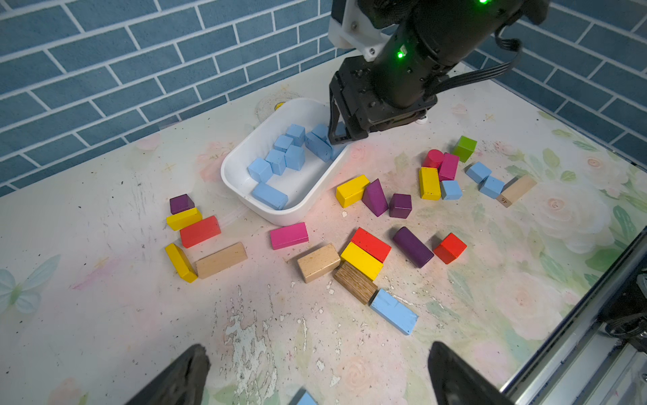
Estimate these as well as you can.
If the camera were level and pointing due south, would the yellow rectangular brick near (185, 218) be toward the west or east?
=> east
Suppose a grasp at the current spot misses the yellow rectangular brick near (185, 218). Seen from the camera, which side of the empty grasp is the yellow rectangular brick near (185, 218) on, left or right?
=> left
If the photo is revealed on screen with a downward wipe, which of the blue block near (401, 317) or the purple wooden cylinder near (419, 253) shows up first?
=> the purple wooden cylinder
